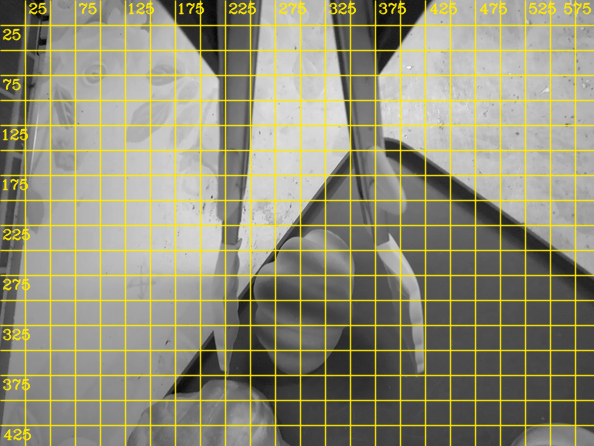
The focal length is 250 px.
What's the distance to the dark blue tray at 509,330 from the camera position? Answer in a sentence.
The depth is 7.1 inches.
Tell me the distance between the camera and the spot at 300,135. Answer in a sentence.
The spot at 300,135 sits about 8.7 inches away.
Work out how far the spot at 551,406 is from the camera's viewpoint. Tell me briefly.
6.8 inches.
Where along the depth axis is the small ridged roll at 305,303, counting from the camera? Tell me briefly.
About 6.0 inches from the camera.
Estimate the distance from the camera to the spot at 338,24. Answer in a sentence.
Its depth is about 2.5 inches.
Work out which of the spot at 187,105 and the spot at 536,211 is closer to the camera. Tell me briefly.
the spot at 536,211
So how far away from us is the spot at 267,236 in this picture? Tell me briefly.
About 8.4 inches.
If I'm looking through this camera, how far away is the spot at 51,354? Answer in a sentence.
The camera is 8.8 inches from the spot at 51,354.
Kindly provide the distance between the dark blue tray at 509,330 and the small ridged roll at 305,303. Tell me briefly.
Approximately 6.1 inches.
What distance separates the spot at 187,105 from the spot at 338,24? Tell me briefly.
approx 8.4 inches
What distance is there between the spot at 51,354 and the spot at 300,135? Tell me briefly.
Straight line: 10.9 inches.
